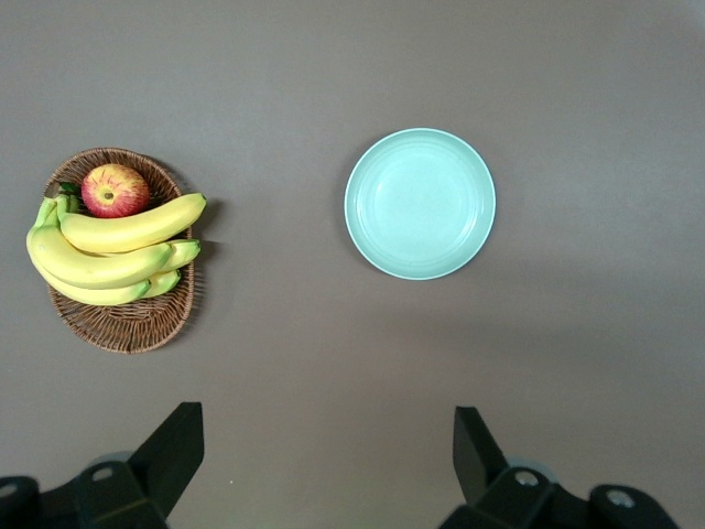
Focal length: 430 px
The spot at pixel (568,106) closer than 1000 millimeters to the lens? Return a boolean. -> true
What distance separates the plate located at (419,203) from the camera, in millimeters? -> 583
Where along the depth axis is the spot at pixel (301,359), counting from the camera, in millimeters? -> 628
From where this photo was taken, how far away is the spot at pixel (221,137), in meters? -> 0.576
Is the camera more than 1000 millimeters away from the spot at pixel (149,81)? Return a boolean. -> false
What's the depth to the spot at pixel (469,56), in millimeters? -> 554
